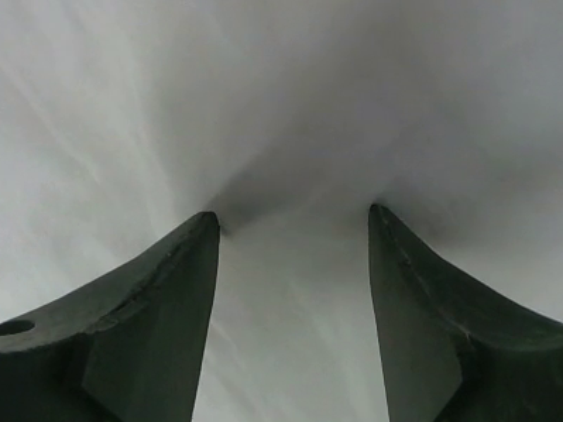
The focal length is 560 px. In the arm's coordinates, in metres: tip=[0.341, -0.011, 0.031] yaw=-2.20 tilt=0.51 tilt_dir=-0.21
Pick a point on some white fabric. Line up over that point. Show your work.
White fabric: at (476, 19)
Going straight down, the gripper lands at: (292, 222)
Offset right in the image ≈ 0.043 m
Offset up in the image ≈ 0.055 m
Image right, in the arm's axes = (cos(yaw), sin(yaw)) = (cos(-2.20), sin(-2.20)) = (-0.589, -0.808)
Image up, in the arm's axes = (-sin(yaw), cos(yaw)) = (0.808, -0.589)
Move = offset right × image right + offset up × image up = 0.043 × (-0.589, -0.808) + 0.055 × (0.808, -0.589) = (0.019, -0.067) m
New position = tip + move = (0.341, -0.011) + (0.019, -0.067) = (0.360, -0.078) m
Distance to move = √(0.019² + (-0.067)²) = 0.070 m
Lined up before the move (within 0.02 m)? 0.070 ≥ 0.02, so no
